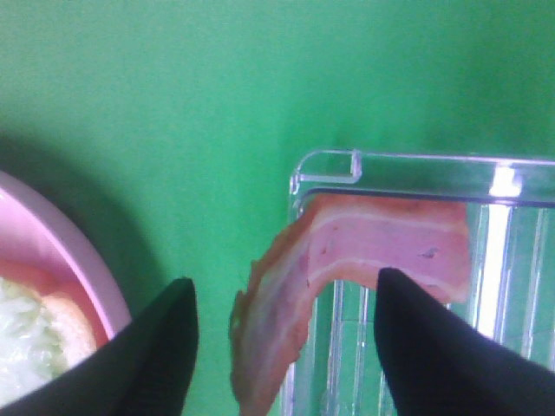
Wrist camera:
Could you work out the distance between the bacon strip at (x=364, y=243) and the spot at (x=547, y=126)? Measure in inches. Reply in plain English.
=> I'd say 3.3 inches.
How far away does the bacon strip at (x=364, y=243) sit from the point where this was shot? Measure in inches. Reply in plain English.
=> Estimated at 6.7 inches.
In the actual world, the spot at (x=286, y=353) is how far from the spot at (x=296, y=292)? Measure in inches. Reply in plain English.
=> Somewhere around 0.7 inches.
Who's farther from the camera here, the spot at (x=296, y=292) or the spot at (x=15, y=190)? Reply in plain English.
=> The spot at (x=15, y=190) is deeper.
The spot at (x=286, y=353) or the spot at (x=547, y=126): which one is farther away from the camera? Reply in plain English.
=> the spot at (x=547, y=126)
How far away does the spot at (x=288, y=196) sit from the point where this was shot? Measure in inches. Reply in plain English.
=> 7.4 inches from the camera.
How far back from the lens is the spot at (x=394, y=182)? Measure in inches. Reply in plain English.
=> 7.2 inches.
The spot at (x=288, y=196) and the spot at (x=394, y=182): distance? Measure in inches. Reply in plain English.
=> I get 1.8 inches.
